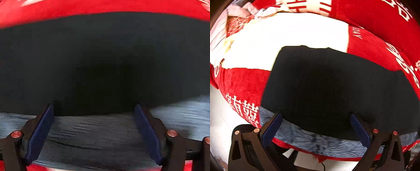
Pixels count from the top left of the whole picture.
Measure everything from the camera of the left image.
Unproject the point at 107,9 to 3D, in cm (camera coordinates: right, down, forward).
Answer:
(0.6, -11.7, 19.7)

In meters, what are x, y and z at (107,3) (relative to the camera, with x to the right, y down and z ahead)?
(0.006, -0.134, 0.205)

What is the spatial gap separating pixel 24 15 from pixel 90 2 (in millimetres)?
144

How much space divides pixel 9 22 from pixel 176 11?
0.327 m

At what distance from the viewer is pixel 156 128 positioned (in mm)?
84

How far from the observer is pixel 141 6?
0.193 meters

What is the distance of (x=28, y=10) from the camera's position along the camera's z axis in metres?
0.240

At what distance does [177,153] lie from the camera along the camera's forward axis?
6.2 centimetres

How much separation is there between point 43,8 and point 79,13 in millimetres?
93

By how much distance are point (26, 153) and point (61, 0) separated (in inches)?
10.63

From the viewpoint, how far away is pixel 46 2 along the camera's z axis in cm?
24.3

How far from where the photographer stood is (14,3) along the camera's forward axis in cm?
29.4

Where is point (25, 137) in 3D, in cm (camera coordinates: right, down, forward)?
(-4.6, 3.3, 7.0)

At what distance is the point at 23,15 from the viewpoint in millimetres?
233

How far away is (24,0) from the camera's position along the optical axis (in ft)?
0.918

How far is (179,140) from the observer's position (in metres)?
0.071
